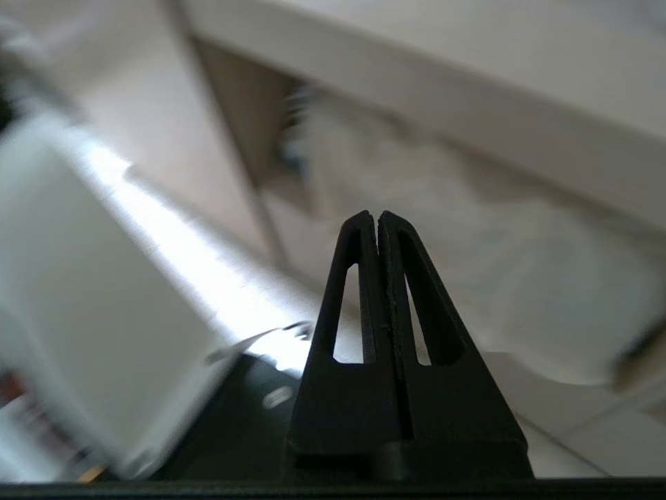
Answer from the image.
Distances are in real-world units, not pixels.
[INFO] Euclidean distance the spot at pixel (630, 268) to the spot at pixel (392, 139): 0.42m
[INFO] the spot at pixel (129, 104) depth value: 1.08m
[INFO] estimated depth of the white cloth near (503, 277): 0.74m
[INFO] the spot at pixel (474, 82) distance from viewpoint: 0.43m
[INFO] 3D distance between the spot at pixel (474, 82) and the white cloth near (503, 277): 0.40m
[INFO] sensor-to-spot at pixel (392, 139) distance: 0.80m
